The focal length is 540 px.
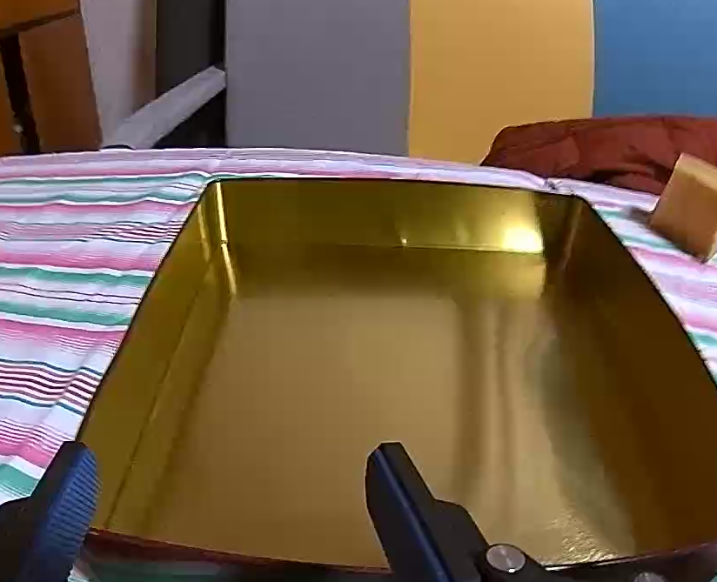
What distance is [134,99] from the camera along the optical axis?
1.370 meters

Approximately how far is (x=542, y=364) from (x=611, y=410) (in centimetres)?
4.9

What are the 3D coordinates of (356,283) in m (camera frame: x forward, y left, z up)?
(0.348, 0.001, 0.005)

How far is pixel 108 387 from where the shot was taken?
193 mm

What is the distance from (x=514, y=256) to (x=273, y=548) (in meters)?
0.277

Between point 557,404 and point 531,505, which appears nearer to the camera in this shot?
point 531,505

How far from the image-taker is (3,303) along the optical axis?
1.057ft

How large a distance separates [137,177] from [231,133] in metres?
0.604

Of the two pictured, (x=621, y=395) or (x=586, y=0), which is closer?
(x=621, y=395)

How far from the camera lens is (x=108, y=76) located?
1327mm

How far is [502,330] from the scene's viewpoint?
316 millimetres

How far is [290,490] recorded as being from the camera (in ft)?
0.713

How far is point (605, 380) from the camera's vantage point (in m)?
0.282

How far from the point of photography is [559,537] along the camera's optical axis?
0.670ft

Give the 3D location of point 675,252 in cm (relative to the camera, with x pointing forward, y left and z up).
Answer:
(42.4, -29.3, 3.6)

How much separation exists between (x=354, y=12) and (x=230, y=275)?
81.8 centimetres

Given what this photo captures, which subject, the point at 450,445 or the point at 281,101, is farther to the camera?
the point at 281,101
